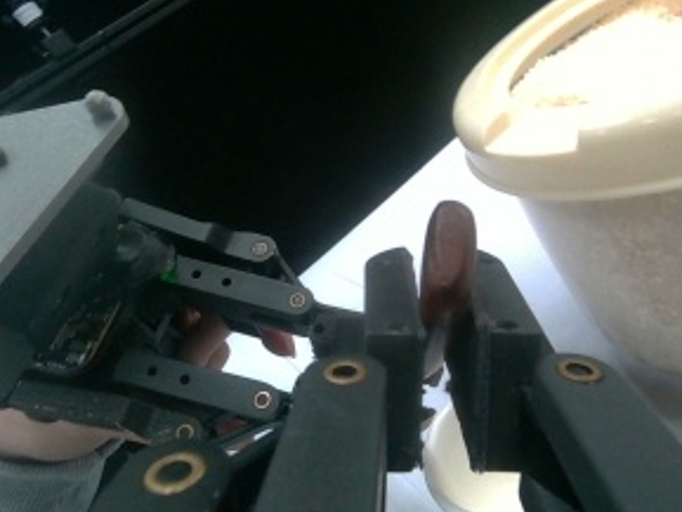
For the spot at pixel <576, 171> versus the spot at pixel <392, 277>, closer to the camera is the spot at pixel <392, 277>.
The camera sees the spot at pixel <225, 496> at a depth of 56 millimeters.
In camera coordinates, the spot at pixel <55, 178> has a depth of 135 millimeters.
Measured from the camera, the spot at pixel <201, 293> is 168 millimeters away.
